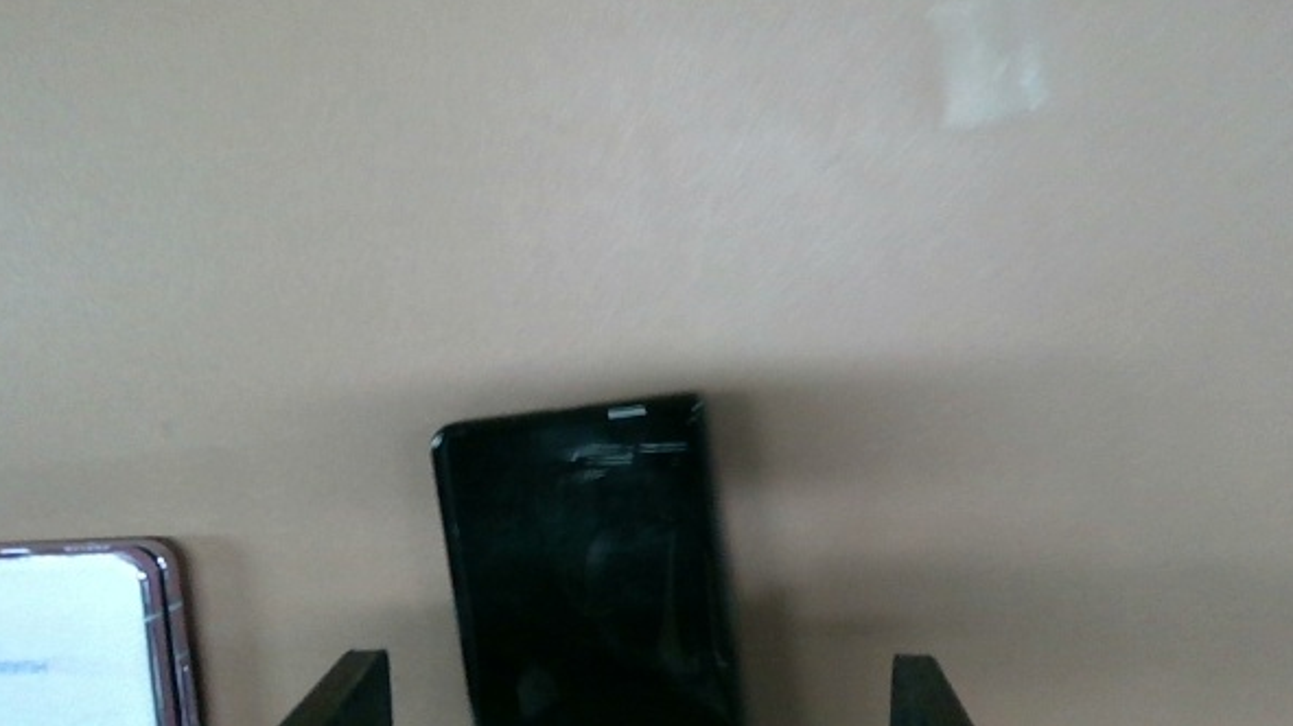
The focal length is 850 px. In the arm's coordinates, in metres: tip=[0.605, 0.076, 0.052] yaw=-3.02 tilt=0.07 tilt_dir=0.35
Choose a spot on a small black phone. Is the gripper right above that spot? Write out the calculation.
Small black phone: at (585, 541)
Going straight down, the gripper lands at: (665, 590)
Offset right in the image: about -0.020 m
Offset up in the image: about 0.012 m
Image right, in the arm's axes = (cos(yaw), sin(yaw)) = (cos(-3.02), sin(-3.02)) = (-0.993, -0.121)
Image up, in the arm's axes = (-sin(yaw), cos(yaw)) = (0.121, -0.993)
Move = offset right * image right + offset up * image up = -0.020 * (-0.993, -0.121) + 0.012 * (0.121, -0.993) = (0.021, -0.009) m
New position = tip + move = (0.605, 0.076) + (0.021, -0.009) = (0.626, 0.067) m
Length of the move = sqrt(0.021^2 + (-0.009)^2) = 0.023 m
Lined up (within 0.02 m)? 0.023 >= 0.02, so no
